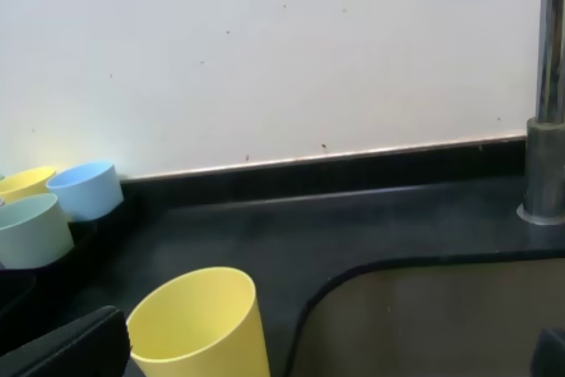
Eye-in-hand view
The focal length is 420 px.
If the yellow cup near (194,323) stays put and the faucet near (559,161) is nudged so they touch, which way is the faucet near (559,161) nudged, right or left, as the camera sees it?
left
In the camera image, which one lacks the other on its right side: the faucet near (559,161) or the yellow cup near (194,323)?
the faucet
Rejecting the object shown lower in the frame, which of the yellow cup near (194,323) or the faucet near (559,161) would be chosen?
the faucet
